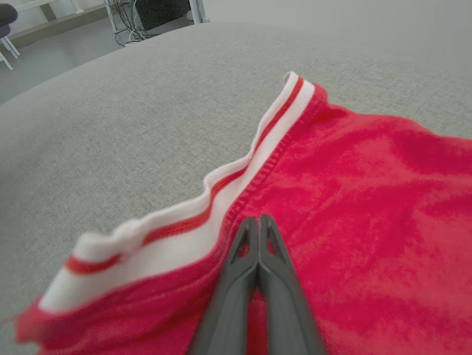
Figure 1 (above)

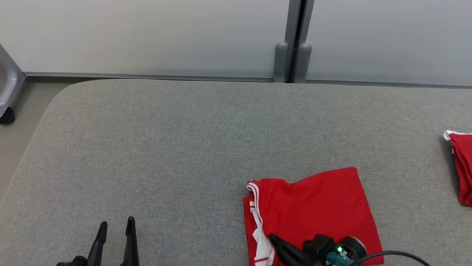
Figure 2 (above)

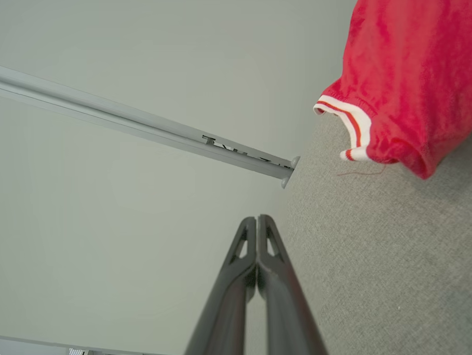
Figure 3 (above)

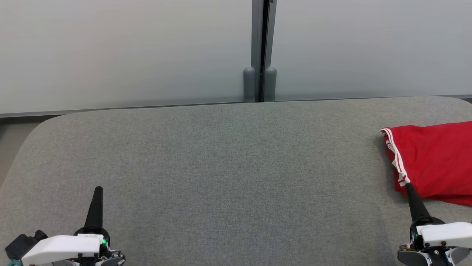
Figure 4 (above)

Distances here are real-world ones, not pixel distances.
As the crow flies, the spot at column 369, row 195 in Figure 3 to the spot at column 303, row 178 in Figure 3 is 16.3 cm.
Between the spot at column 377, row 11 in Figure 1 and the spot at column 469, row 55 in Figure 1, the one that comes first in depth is the spot at column 469, row 55 in Figure 1.
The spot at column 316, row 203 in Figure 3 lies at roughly 30.4 cm from the camera.
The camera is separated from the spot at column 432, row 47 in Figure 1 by 56.5 cm.
